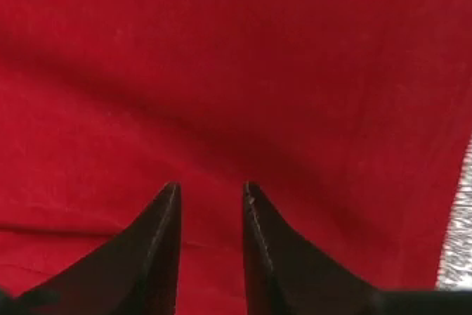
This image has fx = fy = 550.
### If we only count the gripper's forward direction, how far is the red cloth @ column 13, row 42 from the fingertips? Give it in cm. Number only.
5.5

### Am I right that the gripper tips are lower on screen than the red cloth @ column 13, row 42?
yes

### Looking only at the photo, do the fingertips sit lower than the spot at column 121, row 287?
no

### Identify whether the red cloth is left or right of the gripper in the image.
left

